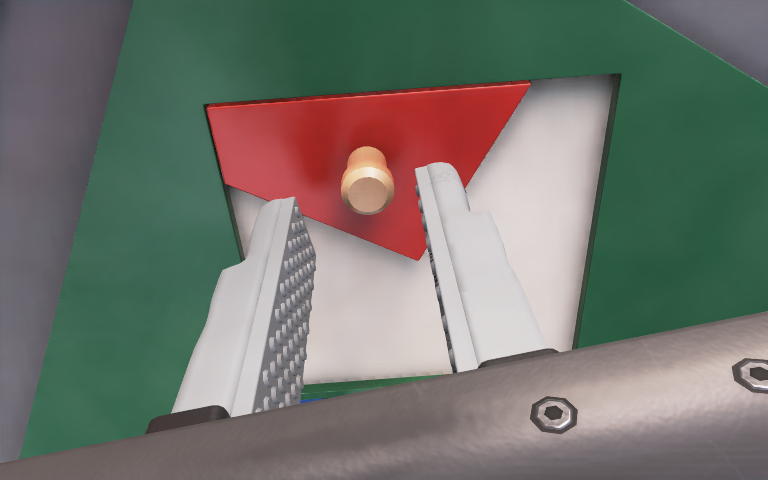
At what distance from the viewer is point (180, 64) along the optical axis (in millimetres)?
155

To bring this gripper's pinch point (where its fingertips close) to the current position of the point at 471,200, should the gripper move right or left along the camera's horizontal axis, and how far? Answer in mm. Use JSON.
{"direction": "right", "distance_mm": 35}

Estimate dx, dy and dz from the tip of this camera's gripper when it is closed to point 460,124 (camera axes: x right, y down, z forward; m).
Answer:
(0.028, -0.027, 0.014)

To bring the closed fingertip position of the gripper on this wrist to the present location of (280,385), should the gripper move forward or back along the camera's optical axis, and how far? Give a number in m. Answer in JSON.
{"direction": "back", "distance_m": 0.051}

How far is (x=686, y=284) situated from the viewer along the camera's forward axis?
0.203m

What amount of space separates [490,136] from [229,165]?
0.261 ft

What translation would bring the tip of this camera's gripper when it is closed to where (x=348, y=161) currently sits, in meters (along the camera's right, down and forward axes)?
(-0.005, -0.016, 0.016)

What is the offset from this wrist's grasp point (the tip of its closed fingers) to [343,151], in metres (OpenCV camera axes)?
(-0.007, -0.019, 0.017)

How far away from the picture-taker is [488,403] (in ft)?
0.201

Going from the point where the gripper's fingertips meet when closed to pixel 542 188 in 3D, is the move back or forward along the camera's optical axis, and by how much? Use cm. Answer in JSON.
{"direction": "forward", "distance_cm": 3.3}

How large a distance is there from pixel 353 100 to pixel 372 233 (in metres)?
0.045

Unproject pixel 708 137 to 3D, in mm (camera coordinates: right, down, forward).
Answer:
(100, -32, 172)

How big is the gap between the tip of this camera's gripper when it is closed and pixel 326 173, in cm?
2.7

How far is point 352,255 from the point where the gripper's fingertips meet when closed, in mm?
47

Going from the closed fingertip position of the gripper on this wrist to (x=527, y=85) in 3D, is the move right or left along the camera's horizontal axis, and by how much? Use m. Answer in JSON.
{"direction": "right", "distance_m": 0.047}

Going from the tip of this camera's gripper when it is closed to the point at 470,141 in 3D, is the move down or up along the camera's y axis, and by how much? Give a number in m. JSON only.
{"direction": "up", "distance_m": 0.022}

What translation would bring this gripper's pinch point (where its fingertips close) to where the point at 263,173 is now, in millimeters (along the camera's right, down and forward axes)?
(-31, -13, 20)

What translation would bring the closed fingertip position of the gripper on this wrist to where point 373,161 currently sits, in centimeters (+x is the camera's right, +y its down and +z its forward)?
(0.3, -1.5, 0.4)

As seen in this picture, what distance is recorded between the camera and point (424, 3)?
0.149 m

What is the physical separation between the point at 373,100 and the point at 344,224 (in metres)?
0.042
